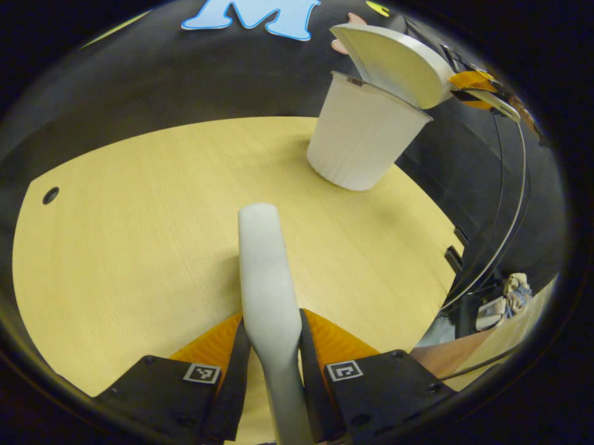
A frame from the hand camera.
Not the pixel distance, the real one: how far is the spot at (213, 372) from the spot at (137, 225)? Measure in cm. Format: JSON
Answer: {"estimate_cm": 30.8}
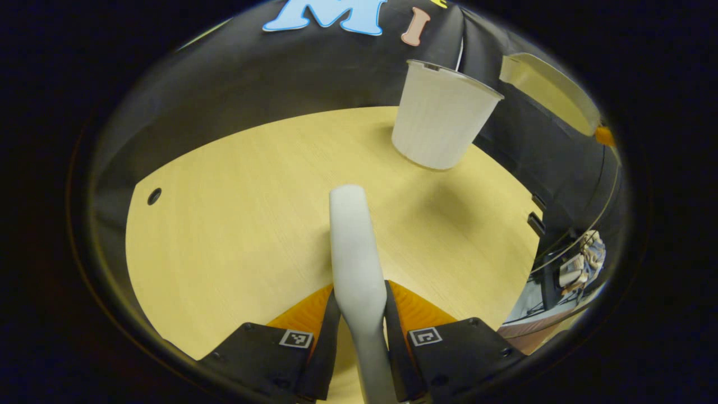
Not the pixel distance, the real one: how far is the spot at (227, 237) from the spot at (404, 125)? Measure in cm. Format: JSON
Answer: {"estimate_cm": 45.0}
